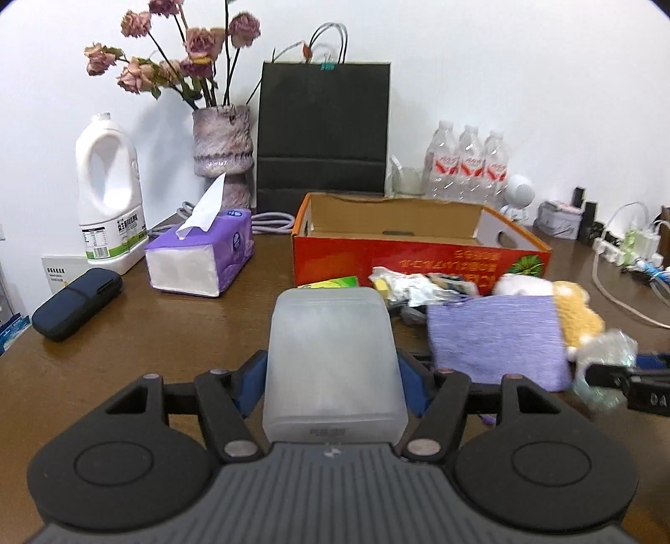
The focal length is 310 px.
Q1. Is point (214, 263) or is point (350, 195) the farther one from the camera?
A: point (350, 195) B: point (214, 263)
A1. A

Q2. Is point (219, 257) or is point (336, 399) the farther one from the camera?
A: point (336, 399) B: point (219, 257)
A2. B

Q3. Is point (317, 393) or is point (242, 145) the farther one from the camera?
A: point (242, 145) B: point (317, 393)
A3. A

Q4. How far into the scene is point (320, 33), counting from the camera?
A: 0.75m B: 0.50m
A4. B

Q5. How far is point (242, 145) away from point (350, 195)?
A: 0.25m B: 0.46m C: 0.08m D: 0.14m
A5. A

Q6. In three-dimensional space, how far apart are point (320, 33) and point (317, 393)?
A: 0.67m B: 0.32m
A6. A

